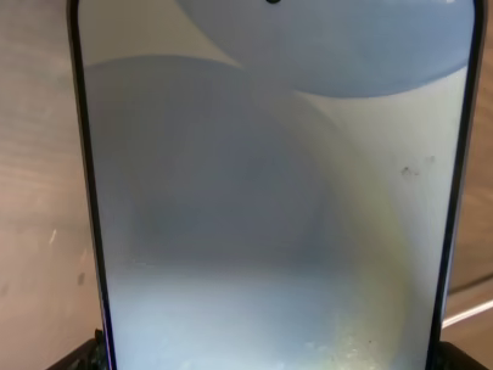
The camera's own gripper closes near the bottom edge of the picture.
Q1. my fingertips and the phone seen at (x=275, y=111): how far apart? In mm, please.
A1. about 59 mm

